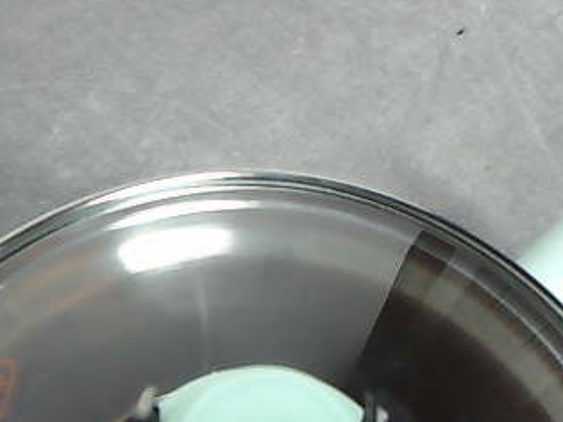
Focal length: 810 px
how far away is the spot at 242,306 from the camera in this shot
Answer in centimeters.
17.8
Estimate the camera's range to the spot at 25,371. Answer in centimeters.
16.2
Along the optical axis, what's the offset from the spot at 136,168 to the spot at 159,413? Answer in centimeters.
-24.9
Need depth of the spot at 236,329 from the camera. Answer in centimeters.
17.6
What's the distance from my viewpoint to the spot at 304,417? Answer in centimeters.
11.0
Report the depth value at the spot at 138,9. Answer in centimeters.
42.2
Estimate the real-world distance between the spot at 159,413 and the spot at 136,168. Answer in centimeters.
25.8
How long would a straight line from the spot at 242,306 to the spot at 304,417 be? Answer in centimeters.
7.0
